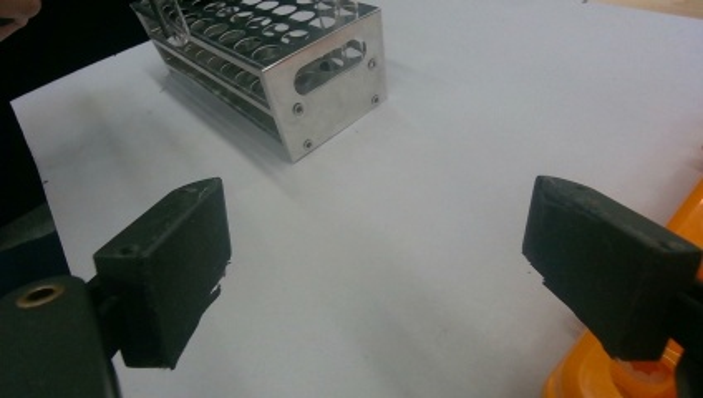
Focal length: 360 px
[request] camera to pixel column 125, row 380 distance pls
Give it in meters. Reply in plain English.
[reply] Close to 0.177 m.
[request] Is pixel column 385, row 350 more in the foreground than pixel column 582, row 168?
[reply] Yep
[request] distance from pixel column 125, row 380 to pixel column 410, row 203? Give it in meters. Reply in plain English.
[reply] Estimated: 0.178 m.
